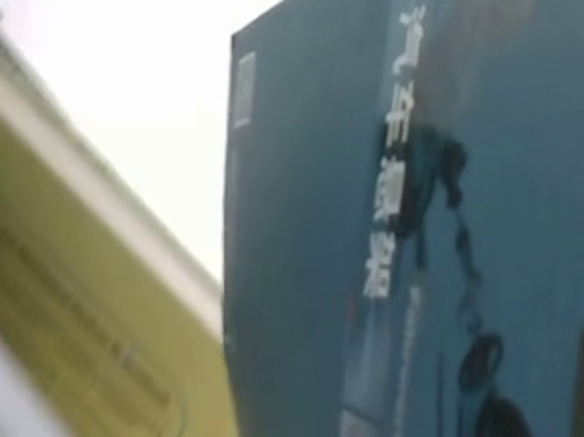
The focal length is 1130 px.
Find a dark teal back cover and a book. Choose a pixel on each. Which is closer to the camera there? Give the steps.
Dark teal back cover: at (479, 162), depth ≈ 15.6 cm
Book: at (106, 309), depth ≈ 41.4 cm
Comparison: 15.6 < 41.4
Answer: dark teal back cover
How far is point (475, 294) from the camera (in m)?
0.15
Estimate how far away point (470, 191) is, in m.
0.16
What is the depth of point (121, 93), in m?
0.57
